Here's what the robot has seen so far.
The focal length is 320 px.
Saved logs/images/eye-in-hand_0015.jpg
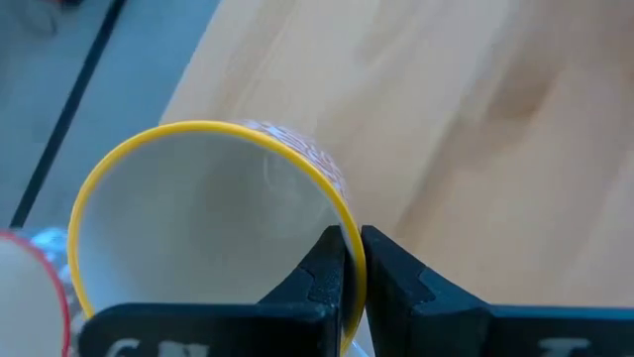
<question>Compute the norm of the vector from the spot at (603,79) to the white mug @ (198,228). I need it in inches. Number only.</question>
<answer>16.4</answer>
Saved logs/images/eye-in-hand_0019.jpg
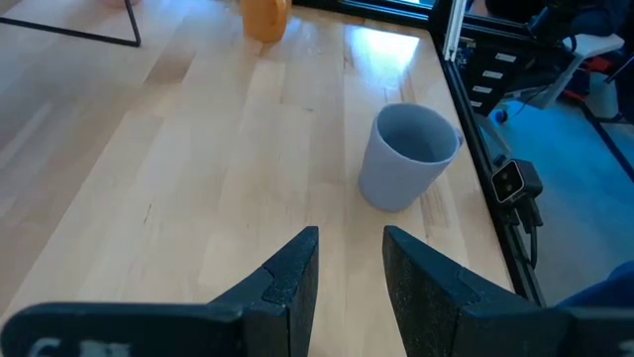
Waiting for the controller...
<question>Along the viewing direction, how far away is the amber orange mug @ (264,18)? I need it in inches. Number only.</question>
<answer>20.4</answer>
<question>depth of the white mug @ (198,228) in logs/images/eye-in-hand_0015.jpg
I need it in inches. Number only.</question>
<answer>5.1</answer>
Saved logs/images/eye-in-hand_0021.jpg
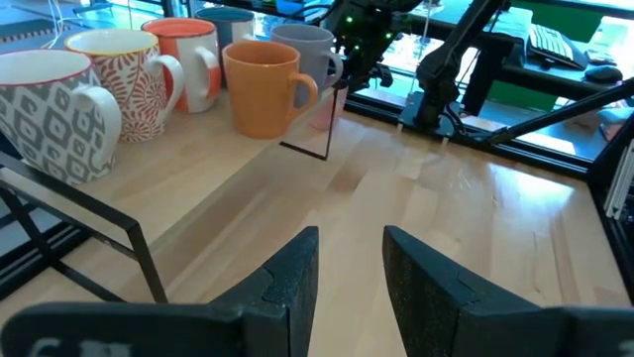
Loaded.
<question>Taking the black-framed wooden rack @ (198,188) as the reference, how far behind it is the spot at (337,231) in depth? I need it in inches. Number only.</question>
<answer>7.0</answer>
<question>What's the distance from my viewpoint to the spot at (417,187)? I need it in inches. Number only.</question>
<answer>23.9</answer>
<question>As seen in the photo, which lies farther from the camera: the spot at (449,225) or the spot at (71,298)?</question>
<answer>spot at (449,225)</answer>
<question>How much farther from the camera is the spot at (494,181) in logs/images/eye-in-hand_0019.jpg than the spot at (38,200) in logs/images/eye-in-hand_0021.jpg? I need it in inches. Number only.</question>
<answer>6.3</answer>
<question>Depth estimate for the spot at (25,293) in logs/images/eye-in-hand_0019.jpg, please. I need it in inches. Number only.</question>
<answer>10.5</answer>
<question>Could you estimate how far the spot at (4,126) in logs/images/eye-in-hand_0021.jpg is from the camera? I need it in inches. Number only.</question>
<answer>10.0</answer>
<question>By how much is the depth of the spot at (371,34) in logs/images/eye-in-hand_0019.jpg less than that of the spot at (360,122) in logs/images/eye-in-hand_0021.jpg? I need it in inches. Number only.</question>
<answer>5.7</answer>
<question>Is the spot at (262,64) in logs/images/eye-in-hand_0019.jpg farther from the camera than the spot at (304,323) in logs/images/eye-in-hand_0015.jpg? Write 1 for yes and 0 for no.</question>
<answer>1</answer>
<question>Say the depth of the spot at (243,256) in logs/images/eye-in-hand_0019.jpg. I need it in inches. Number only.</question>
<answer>12.6</answer>
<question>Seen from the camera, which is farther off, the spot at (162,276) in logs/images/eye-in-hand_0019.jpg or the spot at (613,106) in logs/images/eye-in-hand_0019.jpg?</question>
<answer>spot at (613,106) in logs/images/eye-in-hand_0019.jpg</answer>
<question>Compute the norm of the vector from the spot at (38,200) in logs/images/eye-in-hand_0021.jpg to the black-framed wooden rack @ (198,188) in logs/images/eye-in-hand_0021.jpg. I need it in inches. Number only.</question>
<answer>5.0</answer>
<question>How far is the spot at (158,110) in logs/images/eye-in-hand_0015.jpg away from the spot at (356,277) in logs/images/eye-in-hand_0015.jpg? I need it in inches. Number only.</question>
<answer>57.4</answer>
